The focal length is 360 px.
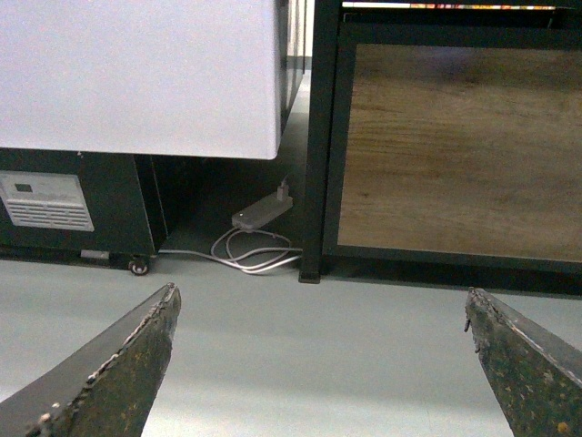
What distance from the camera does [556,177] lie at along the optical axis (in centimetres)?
71.8

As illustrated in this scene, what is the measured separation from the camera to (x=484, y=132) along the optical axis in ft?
2.250

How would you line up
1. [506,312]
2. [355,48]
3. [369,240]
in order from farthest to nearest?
[369,240] → [355,48] → [506,312]

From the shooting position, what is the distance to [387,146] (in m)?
0.722

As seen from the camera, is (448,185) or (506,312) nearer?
(506,312)

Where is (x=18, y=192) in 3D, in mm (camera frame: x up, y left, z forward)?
(69, 641, 847)

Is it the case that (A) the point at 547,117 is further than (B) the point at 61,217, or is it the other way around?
(B) the point at 61,217

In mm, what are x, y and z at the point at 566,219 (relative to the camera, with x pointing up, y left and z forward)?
(4, -587, 763)

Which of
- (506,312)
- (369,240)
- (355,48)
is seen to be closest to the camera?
(506,312)

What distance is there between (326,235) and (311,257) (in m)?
0.084

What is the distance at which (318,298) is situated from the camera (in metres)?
0.891

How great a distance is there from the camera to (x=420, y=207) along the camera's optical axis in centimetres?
78.2

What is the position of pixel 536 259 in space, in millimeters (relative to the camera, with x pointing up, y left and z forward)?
(-87, -563, 818)

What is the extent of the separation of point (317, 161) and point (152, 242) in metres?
0.462

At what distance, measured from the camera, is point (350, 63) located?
2.117 ft

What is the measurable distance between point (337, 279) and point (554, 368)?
886 millimetres

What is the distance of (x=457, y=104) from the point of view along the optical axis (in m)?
0.665

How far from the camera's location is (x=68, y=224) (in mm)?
887

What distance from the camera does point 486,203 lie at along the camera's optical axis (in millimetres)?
759

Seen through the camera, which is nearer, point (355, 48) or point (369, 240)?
point (355, 48)

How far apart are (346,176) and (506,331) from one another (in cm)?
69.1

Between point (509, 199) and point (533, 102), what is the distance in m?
0.198

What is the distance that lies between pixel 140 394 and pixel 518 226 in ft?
2.877
